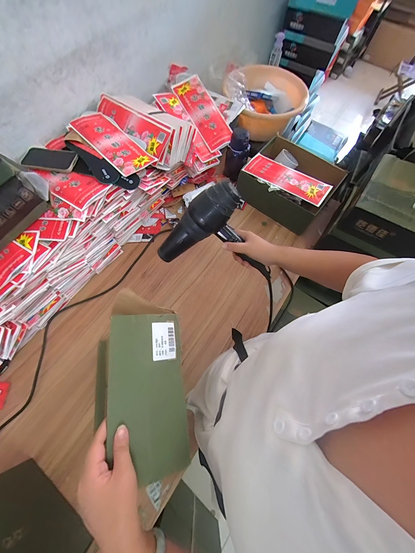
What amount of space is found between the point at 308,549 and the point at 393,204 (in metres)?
0.71

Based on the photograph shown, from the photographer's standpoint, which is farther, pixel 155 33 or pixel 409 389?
pixel 155 33

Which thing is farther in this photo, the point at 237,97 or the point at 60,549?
the point at 237,97

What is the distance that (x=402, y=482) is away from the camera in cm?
13.8

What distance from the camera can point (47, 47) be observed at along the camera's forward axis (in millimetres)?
561

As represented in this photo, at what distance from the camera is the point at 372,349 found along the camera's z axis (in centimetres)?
20.5

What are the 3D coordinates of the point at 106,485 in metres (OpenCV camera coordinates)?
(-0.124, 0.256, 0.258)

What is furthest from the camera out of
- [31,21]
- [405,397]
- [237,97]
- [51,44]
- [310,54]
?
[310,54]

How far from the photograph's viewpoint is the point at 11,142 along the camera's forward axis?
59.4cm

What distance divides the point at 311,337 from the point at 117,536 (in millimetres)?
318

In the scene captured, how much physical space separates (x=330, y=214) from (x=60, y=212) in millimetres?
967

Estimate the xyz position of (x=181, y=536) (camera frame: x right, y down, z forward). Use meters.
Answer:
(-0.102, 1.020, 0.824)

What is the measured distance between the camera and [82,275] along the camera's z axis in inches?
27.60

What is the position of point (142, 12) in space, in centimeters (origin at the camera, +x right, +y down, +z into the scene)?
(-21.7, -88.5, 70.5)

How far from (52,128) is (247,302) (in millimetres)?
847

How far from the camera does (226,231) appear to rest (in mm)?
492

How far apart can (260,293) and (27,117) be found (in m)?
0.88

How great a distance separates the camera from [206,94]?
2.703 feet

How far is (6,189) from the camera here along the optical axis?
1.541ft

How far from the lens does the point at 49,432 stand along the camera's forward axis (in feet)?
1.91

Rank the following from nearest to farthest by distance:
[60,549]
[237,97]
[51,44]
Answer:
[60,549], [51,44], [237,97]

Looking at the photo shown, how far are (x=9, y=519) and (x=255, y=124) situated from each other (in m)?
1.48
